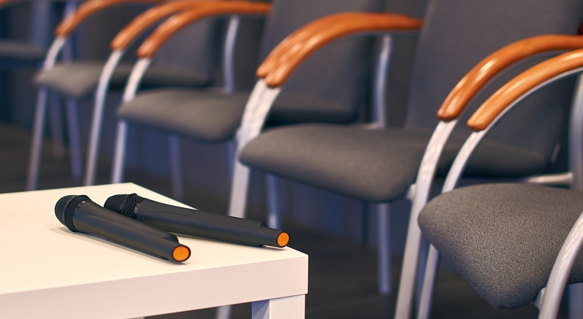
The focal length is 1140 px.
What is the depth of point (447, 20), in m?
2.466
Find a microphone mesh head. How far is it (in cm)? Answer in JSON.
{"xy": [123, 203], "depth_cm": 161.0}
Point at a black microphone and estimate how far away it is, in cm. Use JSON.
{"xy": [197, 221], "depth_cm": 156.3}
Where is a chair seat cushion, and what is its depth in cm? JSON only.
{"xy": [371, 159], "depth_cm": 206.6}
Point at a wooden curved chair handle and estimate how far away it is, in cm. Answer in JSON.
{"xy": [338, 33], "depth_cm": 240.5}
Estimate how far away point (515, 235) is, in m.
1.650
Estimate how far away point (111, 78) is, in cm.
307.3
